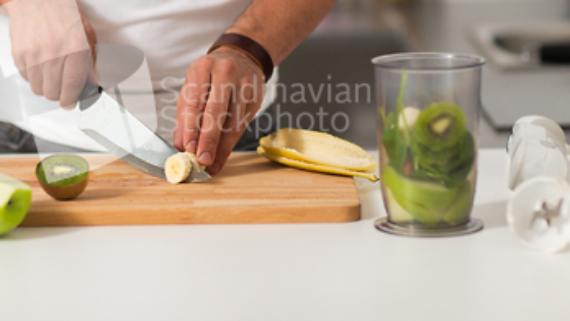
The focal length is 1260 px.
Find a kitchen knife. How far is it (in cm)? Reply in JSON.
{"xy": [125, 133], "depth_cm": 113.6}
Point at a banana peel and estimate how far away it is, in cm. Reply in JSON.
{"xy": [318, 153], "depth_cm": 112.0}
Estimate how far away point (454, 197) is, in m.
0.963
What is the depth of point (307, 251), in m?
0.964
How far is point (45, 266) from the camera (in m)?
0.948
